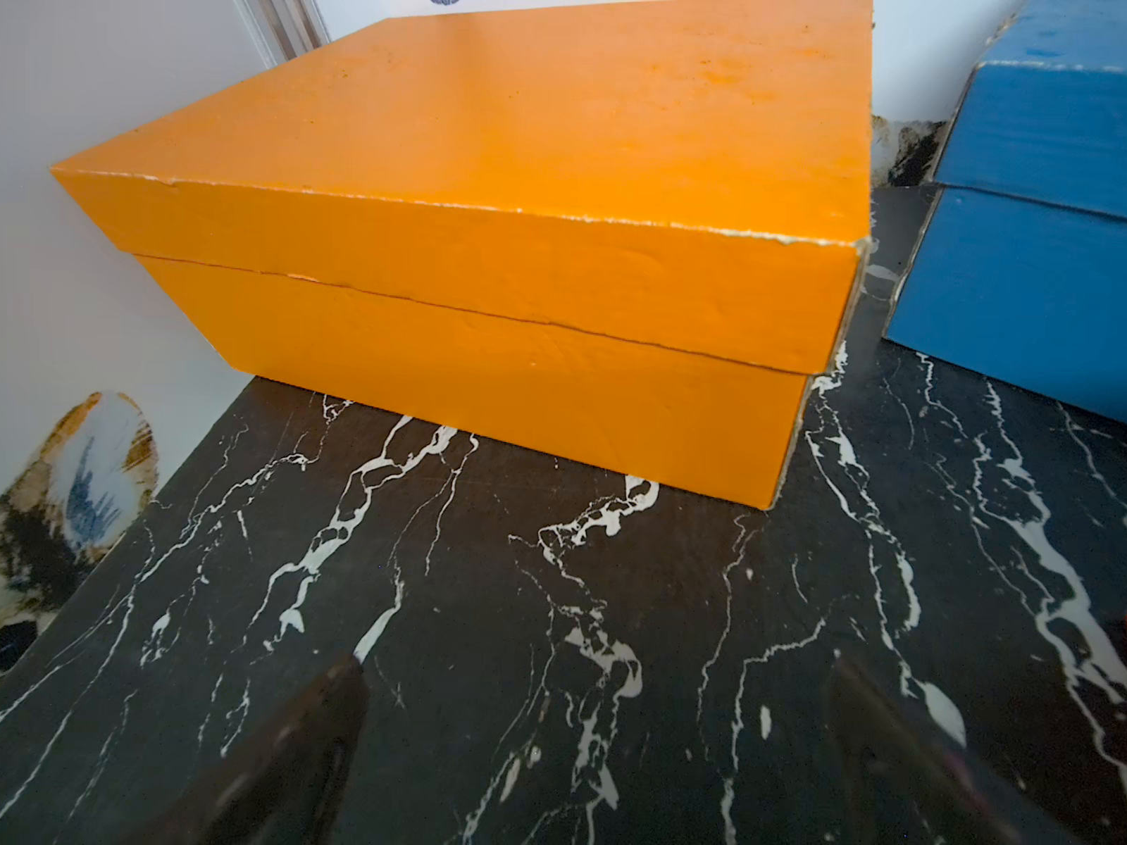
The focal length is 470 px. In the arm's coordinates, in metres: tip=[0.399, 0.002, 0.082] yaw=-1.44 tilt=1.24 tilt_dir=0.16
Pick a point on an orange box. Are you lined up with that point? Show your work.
Orange box: pixel (524, 227)
Where the gripper would land if it went straight down: (622, 759)
Gap right in the picture: about -0.019 m
Gap up in the picture: about 0.103 m
Picture right, in the arm's axes = (cos(yaw), sin(yaw)) = (cos(-1.44), sin(-1.44)) = (0.130, -0.991)
Picture up, in the arm's axes = (-sin(yaw), cos(yaw)) = (0.991, 0.130)
Move = gap right * picture right + gap up * picture up = -0.019 * (0.130, -0.991) + 0.103 * (0.991, 0.130) = (0.100, 0.032) m
Goal = tip + move = (0.399, 0.002) + (0.100, 0.032) = (0.499, 0.034) m
Length of the move = sqrt(0.100^2 + 0.032^2) = 0.105 m
Lined up (within 0.02 m)? 0.105 >= 0.02, so no
